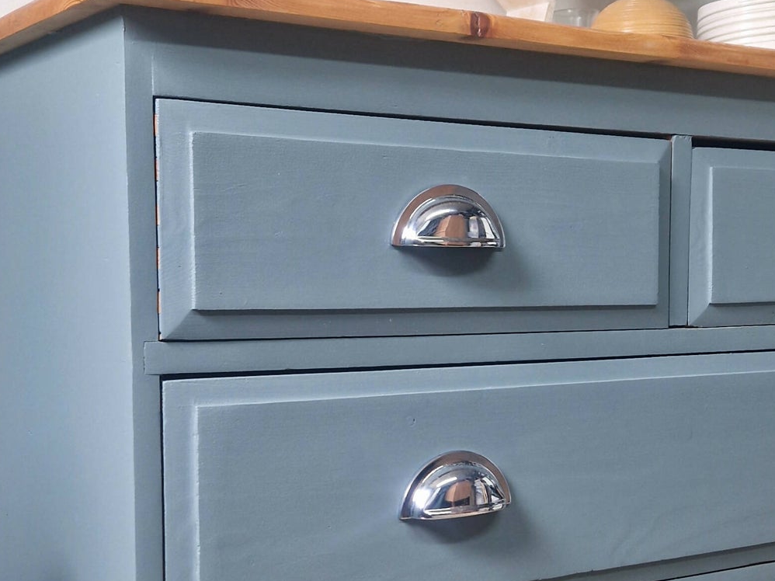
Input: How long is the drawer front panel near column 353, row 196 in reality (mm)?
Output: 340 millimetres
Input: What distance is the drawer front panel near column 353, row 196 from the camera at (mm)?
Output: 1111 millimetres
